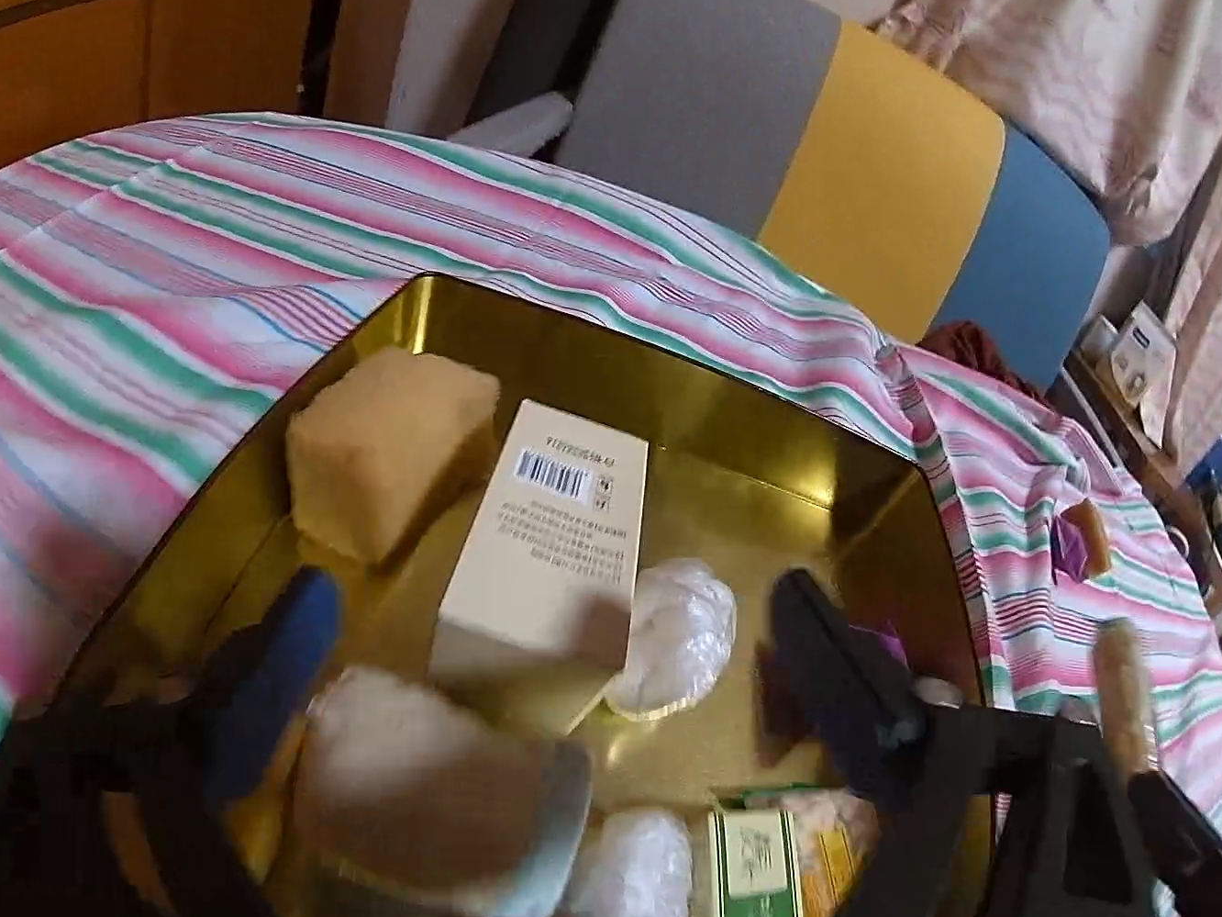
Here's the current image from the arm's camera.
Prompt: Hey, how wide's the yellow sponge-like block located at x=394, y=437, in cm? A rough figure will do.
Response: Just about 6 cm.

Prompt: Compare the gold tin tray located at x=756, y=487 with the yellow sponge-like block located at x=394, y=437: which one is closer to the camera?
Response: Should be the yellow sponge-like block.

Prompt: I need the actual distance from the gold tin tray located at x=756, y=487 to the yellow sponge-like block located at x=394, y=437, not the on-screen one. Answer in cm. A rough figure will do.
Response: Around 19 cm.

